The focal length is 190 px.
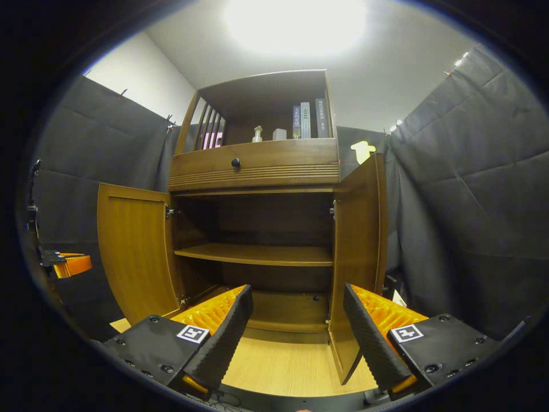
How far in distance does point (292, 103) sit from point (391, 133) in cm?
96.1

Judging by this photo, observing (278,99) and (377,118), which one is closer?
(278,99)

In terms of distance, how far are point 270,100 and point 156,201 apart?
0.709 meters

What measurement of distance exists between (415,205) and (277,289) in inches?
37.99

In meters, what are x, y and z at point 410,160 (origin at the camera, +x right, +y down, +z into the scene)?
(0.857, -0.342, 0.905)

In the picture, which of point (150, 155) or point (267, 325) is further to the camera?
point (150, 155)

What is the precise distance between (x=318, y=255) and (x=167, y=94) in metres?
2.868

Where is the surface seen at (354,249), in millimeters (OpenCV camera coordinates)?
(123, 77, 256)

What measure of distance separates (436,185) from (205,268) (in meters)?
1.206

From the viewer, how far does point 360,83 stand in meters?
1.291

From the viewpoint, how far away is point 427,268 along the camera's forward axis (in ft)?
2.185

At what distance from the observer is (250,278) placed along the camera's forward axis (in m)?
0.900

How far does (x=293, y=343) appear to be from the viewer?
430 millimetres

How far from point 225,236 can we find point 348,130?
1311mm

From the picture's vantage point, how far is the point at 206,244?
748mm

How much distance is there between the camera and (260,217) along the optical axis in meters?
0.925

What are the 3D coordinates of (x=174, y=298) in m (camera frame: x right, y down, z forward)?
(-0.382, 0.372, 0.521)

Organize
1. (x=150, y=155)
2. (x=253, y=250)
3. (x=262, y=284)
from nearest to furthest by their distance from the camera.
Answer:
(x=253, y=250)
(x=262, y=284)
(x=150, y=155)

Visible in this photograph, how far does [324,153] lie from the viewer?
0.452m

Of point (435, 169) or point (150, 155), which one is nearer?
point (435, 169)

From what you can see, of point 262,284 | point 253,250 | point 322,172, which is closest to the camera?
point 322,172

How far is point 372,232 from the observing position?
18.7 centimetres

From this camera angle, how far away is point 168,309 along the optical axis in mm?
476
